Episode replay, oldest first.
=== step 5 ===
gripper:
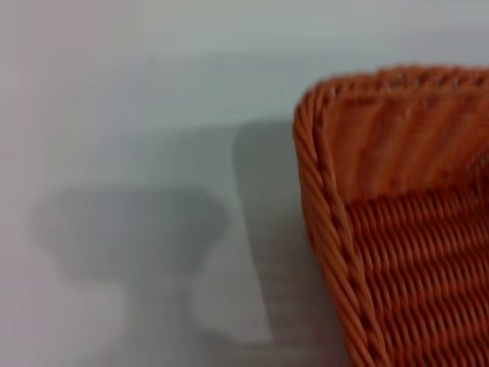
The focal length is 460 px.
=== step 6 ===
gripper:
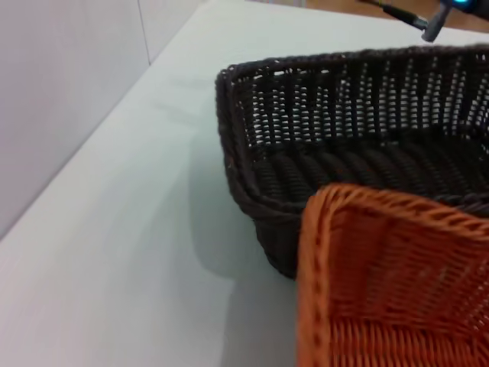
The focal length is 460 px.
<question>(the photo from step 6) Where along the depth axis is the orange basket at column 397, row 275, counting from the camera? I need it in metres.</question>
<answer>roughly 0.397 metres</answer>
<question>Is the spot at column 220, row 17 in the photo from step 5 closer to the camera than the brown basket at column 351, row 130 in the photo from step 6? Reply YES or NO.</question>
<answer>YES</answer>
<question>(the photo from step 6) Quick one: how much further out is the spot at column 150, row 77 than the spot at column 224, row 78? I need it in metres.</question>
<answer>roughly 0.188 metres</answer>
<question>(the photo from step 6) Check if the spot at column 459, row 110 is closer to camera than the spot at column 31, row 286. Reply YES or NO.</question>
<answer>NO</answer>
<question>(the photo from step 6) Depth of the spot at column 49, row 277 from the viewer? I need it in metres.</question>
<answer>roughly 0.456 metres</answer>
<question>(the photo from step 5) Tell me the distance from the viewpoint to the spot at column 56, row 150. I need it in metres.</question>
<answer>roughly 0.304 metres</answer>
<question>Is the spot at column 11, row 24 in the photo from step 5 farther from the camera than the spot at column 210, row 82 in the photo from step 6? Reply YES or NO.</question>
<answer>NO</answer>
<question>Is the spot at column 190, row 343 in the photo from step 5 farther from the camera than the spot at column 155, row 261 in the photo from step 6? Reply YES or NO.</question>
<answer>NO</answer>
